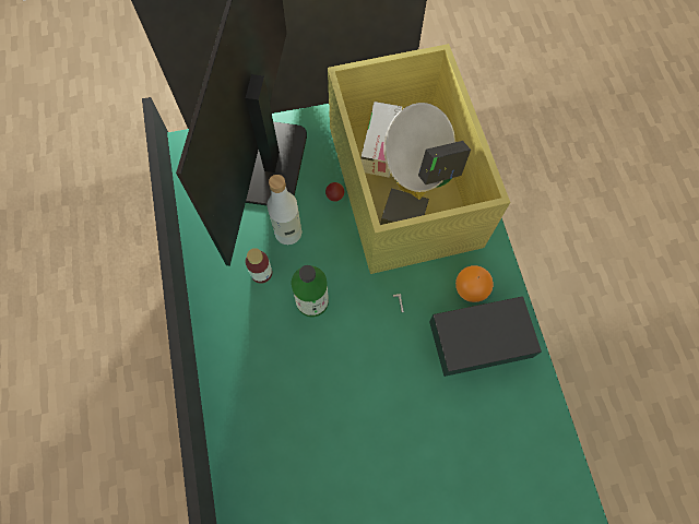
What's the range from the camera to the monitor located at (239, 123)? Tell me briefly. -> Close to 42.3 inches.
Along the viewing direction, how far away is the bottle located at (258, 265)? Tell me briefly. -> Estimated at 46.0 inches.
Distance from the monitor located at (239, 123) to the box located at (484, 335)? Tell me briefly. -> About 24.6 inches apart.
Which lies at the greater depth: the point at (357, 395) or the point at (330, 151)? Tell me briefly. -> Looks like the point at (330, 151).
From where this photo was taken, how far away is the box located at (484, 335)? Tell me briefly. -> About 45.2 inches.
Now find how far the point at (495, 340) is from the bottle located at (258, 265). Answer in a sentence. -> It's about 19.5 inches.
